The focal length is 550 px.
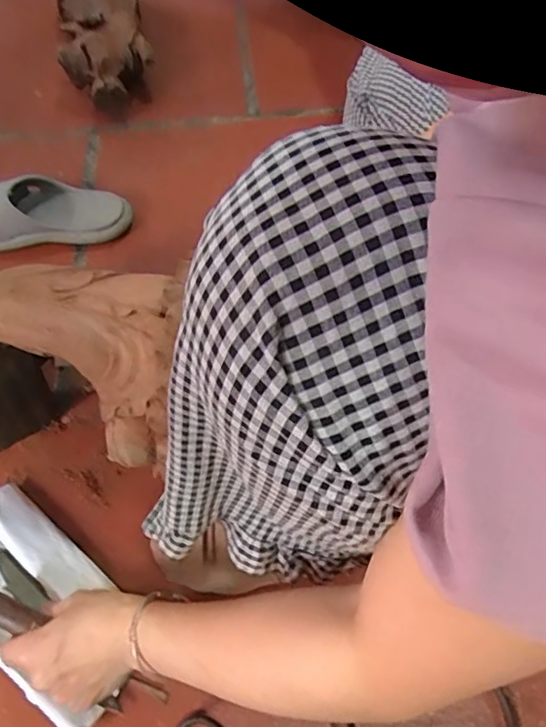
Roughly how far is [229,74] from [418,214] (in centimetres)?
101.9

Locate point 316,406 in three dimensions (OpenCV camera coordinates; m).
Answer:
(0.014, 0.014, 0.178)

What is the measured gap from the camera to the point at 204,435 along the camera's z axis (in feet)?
0.876

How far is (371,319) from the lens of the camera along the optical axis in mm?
167

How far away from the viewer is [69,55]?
0.891 m

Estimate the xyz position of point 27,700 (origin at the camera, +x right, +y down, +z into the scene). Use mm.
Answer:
(-207, 284, 466)

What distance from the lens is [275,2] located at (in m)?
1.090

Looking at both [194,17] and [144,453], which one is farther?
[194,17]

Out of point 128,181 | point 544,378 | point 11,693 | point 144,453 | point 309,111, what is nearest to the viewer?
point 544,378

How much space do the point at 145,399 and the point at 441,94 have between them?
0.471 metres

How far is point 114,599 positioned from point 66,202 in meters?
0.565

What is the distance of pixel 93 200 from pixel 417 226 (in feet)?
2.337

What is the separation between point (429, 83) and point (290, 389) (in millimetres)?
577

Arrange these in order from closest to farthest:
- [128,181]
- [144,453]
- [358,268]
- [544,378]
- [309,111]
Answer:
[544,378] → [358,268] → [144,453] → [128,181] → [309,111]

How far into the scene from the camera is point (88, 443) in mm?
593

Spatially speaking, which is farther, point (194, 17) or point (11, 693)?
point (194, 17)

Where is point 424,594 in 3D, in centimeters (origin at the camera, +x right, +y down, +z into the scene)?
(5.8, 8.9, 21.7)

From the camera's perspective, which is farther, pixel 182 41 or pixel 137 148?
pixel 182 41

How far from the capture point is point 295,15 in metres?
1.065

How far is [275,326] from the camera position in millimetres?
167

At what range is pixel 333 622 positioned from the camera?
292mm

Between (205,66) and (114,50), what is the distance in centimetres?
20.6

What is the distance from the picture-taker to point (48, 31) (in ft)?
4.050
